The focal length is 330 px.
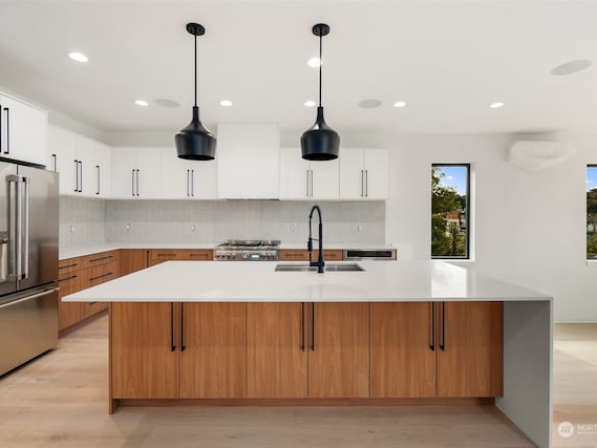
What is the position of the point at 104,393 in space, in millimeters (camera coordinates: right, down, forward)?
(-1400, 1226, 2365)

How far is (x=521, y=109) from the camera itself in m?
3.62

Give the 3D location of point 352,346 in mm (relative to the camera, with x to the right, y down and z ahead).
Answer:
(345, 789, 2100)

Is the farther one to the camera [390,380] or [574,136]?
[574,136]

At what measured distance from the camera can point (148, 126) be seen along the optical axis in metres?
4.48

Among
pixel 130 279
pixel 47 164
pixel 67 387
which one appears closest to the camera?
pixel 130 279

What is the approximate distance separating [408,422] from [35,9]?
11.2 ft

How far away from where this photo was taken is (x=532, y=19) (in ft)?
6.57

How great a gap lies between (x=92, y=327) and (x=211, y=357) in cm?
253

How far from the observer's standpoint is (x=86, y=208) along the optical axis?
175 inches

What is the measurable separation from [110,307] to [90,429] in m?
0.72

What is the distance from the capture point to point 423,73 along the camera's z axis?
2782 mm

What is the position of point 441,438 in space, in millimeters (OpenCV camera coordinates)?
(832, 1248, 1901)

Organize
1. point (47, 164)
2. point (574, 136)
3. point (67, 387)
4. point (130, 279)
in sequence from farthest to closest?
point (574, 136) > point (47, 164) > point (67, 387) > point (130, 279)

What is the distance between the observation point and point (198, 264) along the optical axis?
106 inches

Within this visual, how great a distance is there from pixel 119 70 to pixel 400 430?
339 cm

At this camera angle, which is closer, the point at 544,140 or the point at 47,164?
the point at 47,164

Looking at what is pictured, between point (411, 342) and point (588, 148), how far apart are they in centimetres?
453

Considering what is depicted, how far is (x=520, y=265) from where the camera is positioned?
15.2 feet

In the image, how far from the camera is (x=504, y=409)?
2093mm

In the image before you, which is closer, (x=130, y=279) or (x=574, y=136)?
(x=130, y=279)

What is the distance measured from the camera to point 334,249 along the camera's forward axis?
13.8 ft

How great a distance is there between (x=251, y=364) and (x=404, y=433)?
100 cm
